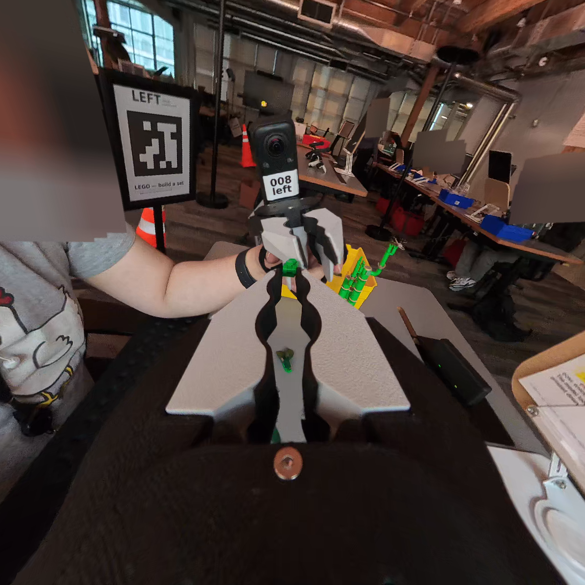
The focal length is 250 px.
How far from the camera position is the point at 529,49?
12.058ft

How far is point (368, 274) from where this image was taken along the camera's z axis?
1.502ft

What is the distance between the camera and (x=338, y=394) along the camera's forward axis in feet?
0.222

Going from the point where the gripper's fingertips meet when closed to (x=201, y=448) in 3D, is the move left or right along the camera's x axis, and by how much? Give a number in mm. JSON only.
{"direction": "left", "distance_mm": 18}

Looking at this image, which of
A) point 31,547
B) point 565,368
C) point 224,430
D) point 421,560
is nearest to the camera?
point 421,560

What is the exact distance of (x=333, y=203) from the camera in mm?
4236

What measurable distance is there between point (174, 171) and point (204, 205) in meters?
2.277

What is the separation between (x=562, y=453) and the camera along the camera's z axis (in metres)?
0.292

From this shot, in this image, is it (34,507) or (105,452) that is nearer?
(105,452)

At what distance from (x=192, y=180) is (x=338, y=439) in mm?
929

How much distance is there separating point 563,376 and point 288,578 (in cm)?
48.2

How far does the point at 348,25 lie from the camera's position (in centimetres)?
484.1

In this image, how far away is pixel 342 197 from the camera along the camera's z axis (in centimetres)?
190.4

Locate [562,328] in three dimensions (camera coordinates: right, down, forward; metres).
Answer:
(2.788, 0.376, 2.536)

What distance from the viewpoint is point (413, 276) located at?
106.19 inches

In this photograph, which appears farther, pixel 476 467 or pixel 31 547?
pixel 31 547

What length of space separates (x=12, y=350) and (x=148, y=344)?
16.3cm

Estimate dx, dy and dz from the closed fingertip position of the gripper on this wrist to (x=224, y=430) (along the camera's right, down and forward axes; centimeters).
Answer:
(-1.5, 4.7, -9.4)

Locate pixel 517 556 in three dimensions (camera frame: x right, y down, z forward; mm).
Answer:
(38, 44, 41)

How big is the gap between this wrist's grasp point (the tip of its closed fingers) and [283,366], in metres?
0.342

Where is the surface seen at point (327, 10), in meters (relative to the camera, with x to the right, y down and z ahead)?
(0.660, -5.333, 4.642)

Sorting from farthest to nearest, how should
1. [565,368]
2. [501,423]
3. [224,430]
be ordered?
[501,423], [565,368], [224,430]

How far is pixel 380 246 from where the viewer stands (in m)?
3.213

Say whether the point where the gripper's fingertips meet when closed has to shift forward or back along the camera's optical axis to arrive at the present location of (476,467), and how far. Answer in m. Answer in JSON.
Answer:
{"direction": "back", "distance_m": 0.100}

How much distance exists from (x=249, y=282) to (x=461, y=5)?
750.7 centimetres

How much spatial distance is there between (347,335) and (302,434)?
13.79 inches

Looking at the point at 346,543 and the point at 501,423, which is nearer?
the point at 346,543
